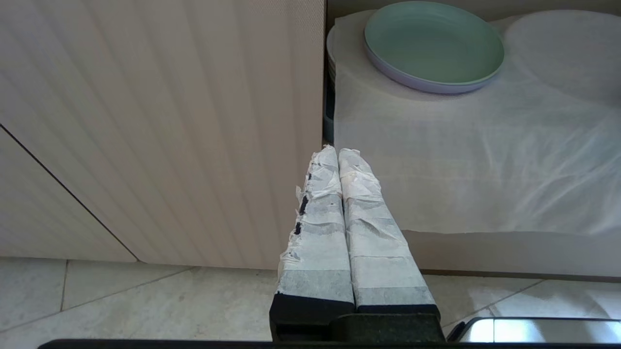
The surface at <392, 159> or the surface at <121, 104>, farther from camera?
The surface at <392, 159>.
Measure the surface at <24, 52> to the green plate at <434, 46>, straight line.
0.500 m.
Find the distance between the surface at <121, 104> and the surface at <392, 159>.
0.335 m.
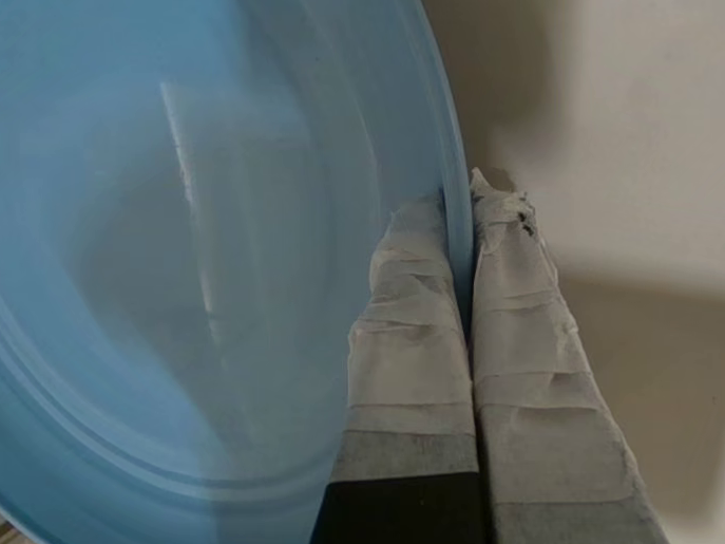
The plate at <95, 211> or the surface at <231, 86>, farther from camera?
The plate at <95, 211>.
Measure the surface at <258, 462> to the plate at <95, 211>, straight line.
0.086 m.
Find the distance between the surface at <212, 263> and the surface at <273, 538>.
0.075 m.
